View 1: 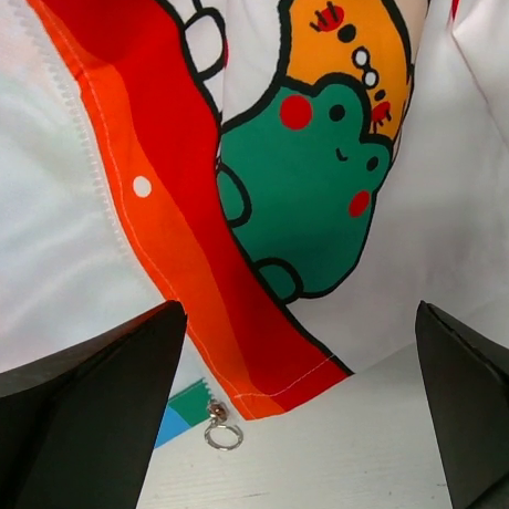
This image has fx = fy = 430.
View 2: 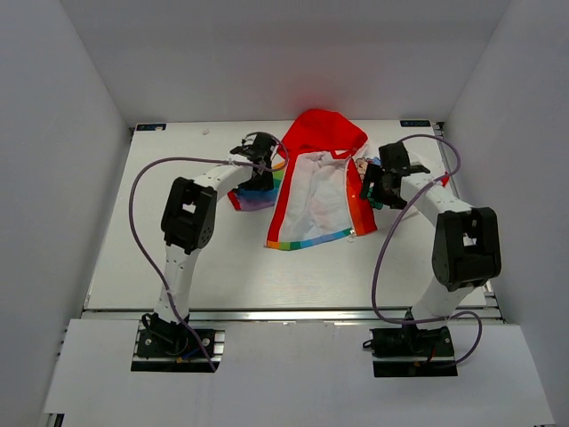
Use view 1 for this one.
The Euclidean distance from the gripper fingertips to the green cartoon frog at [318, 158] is 6cm.
